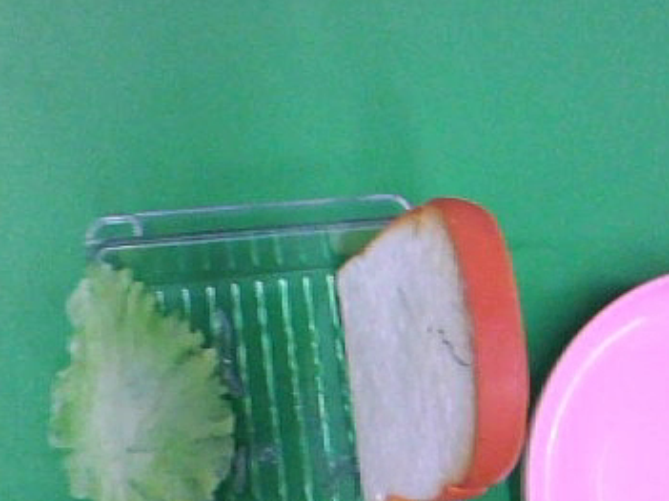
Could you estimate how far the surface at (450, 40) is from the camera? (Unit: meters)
Its depth is about 0.472 m.
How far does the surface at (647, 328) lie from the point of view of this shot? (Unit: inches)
16.9 in from the camera.
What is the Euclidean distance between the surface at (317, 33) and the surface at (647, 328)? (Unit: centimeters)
~20.8 cm
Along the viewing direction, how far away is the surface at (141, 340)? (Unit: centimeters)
Close to 37.9 cm.
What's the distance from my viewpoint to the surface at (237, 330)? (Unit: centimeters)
40.6 cm from the camera.
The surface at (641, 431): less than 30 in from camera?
Yep
